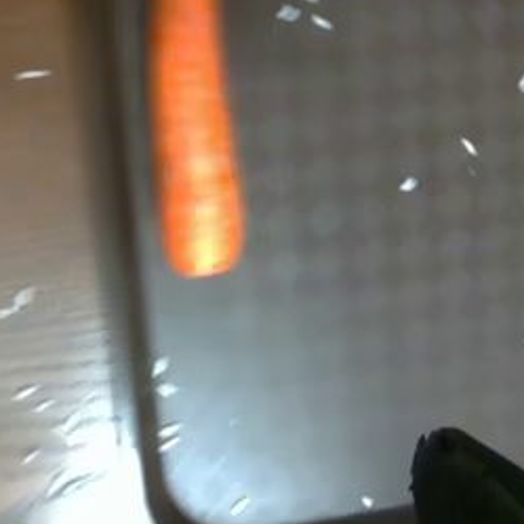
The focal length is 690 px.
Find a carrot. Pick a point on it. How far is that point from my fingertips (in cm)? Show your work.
Where the fingertips would meet: at (160, 464), depth ≈ 9.5 cm
Carrot: at (192, 118), depth ≈ 23.2 cm
Ahead = object depth − fingertip depth = 23.2 − 9.5 = 13.7 cm
Right of the fingertips ≈ 0.9 cm
Down from the fingertips ≈ -6.9 cm
Total distance = √(ahead² + right² + down²) = √(13.7² + 0.9² + (-6.9)²) = 15.4 cm
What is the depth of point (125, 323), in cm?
26.0
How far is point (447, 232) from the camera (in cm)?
27.4
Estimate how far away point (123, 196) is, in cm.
25.3
